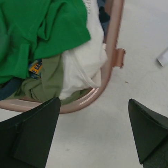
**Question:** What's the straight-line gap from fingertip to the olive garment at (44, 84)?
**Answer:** The fingertips are 10.2 cm from the olive garment at (44, 84).

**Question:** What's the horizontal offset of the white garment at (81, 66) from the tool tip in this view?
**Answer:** That's 2.5 cm to the left.

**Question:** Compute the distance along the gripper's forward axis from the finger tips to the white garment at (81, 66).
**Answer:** 9.3 cm.

